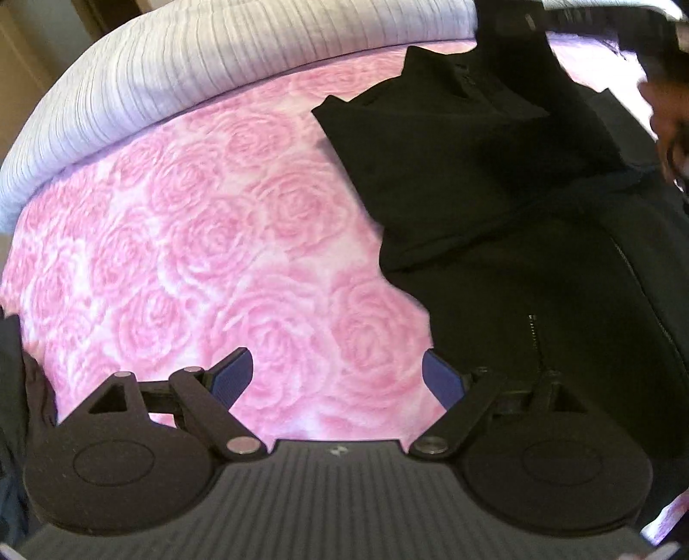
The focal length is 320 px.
Query: How far away from the viewer does point (364, 89) sit?
Result: About 38.1 centimeters
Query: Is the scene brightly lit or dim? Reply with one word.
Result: Bright
Query: Need depth of point (96, 142) from the camera.
Result: About 39.6 centimeters
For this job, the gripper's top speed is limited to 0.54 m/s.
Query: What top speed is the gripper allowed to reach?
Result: The gripper may move at up to 0.54 m/s.
Query: What depth would a depth sensor at the camera report for the point at (172, 78)?
Result: About 36.8 centimeters
Query: Give me the depth of point (308, 421).
Result: About 23.4 centimeters
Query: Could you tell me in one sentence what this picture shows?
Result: A gripper's view looks down on a pink rose-patterned surface with a black zippered garment spread on it, pale ribbed bedding along the top, and a hand with a dark device at the upper right.
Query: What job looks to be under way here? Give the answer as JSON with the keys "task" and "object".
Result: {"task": "handling or folding clothing", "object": "black garment"}
